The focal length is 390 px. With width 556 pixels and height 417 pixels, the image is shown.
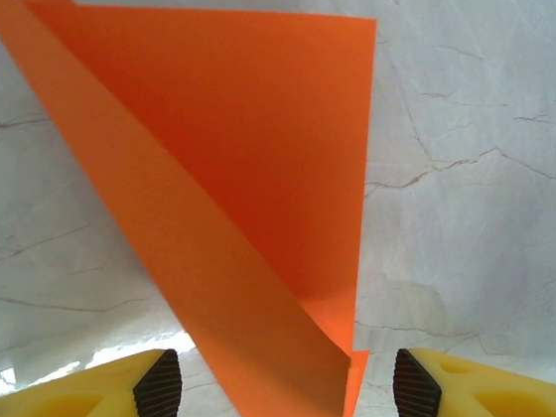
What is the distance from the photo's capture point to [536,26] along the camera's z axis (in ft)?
0.522

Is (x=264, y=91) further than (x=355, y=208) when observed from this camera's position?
No

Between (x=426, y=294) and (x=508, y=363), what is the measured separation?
83 mm

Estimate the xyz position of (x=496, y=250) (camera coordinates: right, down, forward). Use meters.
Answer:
(0.100, 0.019, 0.175)

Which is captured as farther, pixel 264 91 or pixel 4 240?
pixel 264 91

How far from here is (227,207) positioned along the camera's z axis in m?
0.113

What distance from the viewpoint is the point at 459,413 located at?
60mm

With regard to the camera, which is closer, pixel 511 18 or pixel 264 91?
pixel 264 91

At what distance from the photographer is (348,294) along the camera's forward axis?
0.139 m

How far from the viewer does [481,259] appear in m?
0.171

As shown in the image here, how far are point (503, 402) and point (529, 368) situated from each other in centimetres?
17.9

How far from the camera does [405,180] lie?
5.62 inches

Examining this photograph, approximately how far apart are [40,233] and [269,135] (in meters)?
0.065

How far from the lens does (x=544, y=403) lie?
62 millimetres

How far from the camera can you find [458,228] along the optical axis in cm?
16.0

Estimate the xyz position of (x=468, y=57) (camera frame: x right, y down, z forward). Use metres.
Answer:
(0.071, -0.057, 0.146)

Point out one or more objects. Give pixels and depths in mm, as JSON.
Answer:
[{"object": "orange paper", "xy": [259, 180], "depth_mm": 116}]

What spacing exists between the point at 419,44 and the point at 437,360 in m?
0.106
